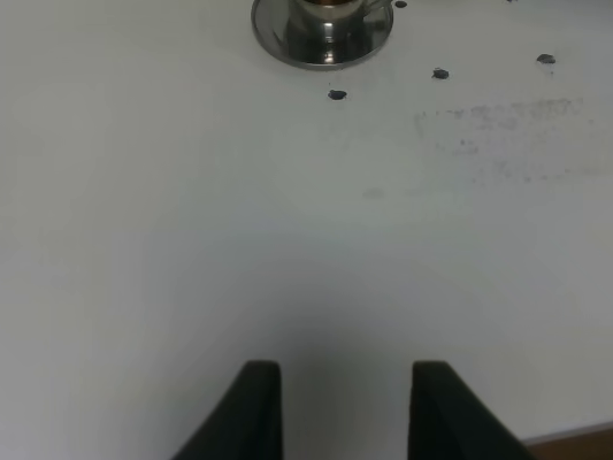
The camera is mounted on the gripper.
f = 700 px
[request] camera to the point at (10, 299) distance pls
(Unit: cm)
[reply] about 35.8 cm
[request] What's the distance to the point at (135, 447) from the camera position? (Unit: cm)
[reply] about 31.5 cm
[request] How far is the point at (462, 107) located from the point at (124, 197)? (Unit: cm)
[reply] about 21.0 cm
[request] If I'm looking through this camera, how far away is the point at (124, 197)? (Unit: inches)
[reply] about 15.5 in
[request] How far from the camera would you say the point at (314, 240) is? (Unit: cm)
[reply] about 37.6 cm
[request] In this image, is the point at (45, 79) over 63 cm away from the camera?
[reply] no
